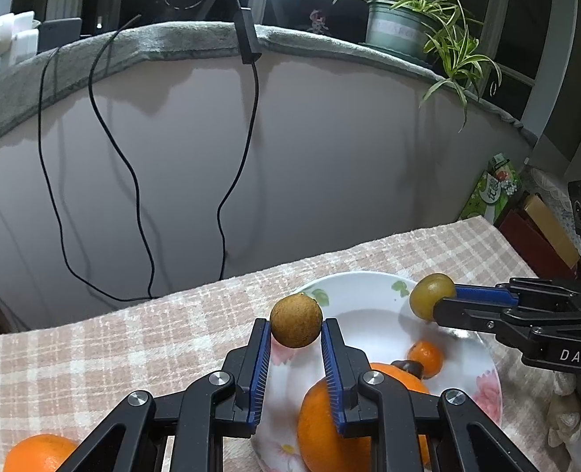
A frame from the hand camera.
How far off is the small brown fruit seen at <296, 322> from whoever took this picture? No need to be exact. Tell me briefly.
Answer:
Looking through the camera, the small brown fruit seen at <296, 322> is about 0.11 meters away.
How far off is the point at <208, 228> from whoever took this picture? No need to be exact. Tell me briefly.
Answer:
Looking through the camera, the point at <208, 228> is about 0.40 meters away.
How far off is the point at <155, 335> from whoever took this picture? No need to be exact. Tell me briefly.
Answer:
Looking through the camera, the point at <155, 335> is about 0.17 meters away.
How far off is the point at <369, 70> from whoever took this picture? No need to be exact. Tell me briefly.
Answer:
Looking through the camera, the point at <369, 70> is about 0.33 meters away.
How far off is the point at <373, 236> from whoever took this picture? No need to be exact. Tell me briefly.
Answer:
Looking through the camera, the point at <373, 236> is about 0.61 meters away.
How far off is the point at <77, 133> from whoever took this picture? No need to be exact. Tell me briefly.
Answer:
Looking through the camera, the point at <77, 133> is about 0.22 meters away.
